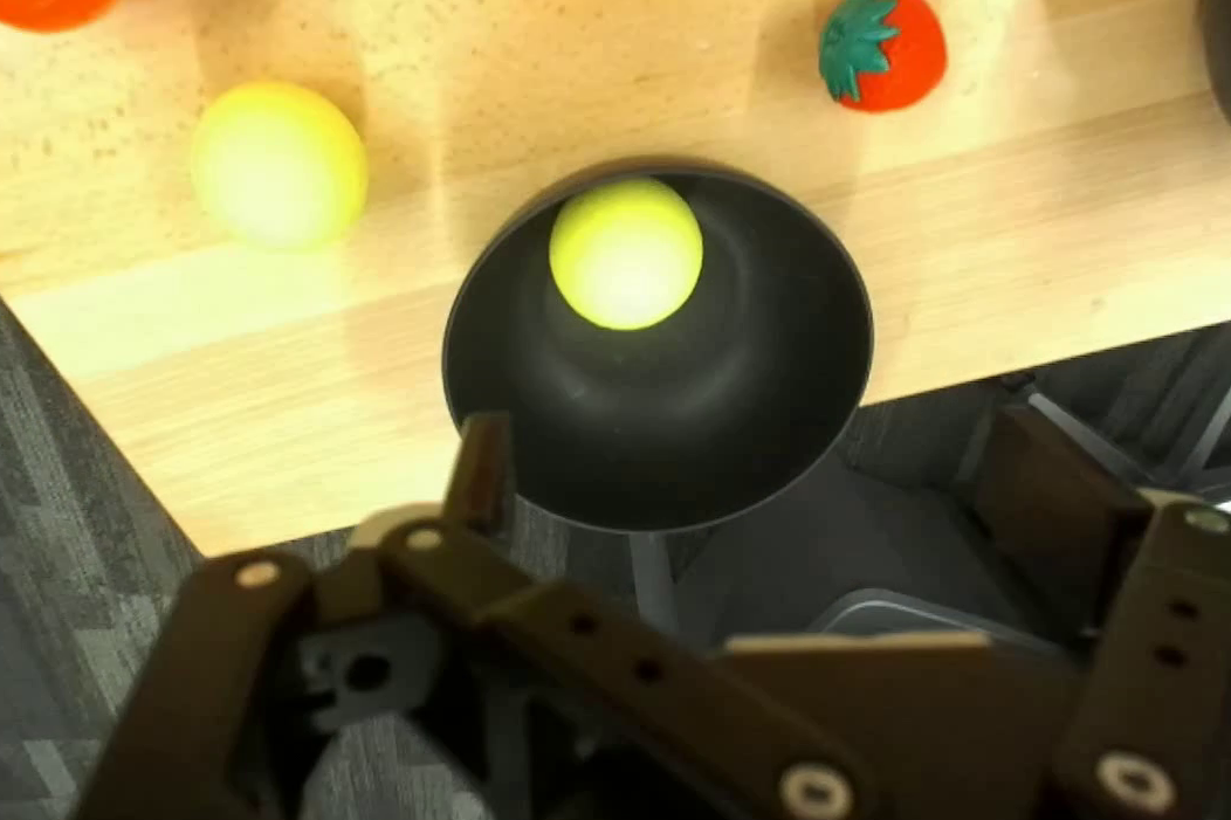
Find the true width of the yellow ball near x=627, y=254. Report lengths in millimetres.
That'd be about 59 millimetres.
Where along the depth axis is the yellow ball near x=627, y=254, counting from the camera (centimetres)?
I'd say 31.4 centimetres.
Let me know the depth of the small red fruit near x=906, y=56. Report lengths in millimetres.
293 millimetres or so.
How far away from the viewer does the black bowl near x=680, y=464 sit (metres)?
0.401 metres.
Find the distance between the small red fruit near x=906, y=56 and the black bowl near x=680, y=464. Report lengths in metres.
The distance is about 0.194 metres.
